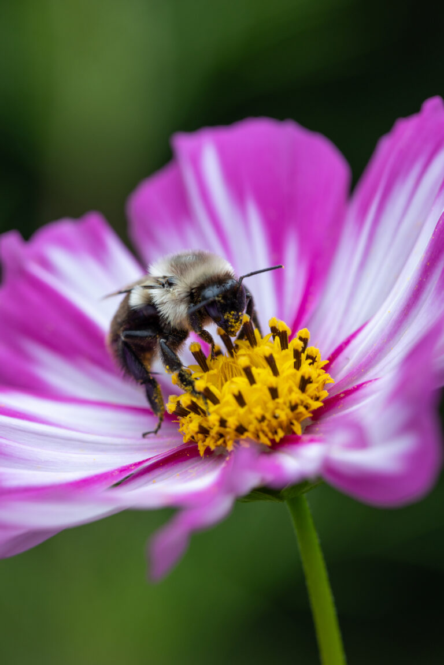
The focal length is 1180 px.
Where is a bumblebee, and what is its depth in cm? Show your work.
Location: (176, 317)
Opposite edges: (124, 372), (228, 262)
Size in the image = √((228 − 124)² + (372 − 262)²) = 151 px
Physical size ≈ 1.3 cm
Depth = focal length × physical size / size in the image = 1180 × 1.3 / 151 = 10.2 cm
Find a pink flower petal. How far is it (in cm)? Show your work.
Location: (250, 206)
Opposite edges: (141, 183), (339, 232)
Size in the image = √((339 − 141)² + (232 − 183)²) = 204 px
Physical size ≈ 2.2 cm
Depth = focal length × physical size / size in the image = 1180 × 2.2 / 204 = 12.7 cm
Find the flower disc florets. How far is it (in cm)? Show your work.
Location: (251, 388)
Opposite edges: (180, 422), (319, 355)
Size in the image = √((319 − 180)² + (422 − 355)²) = 154 px
Physical size ≈ 1.4 cm
Depth = focal length × physical size / size in the image = 1180 × 1.4 / 154 = 10.7 cm
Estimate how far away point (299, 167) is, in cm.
12.7
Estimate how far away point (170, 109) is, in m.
0.16
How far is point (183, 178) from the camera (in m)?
0.13
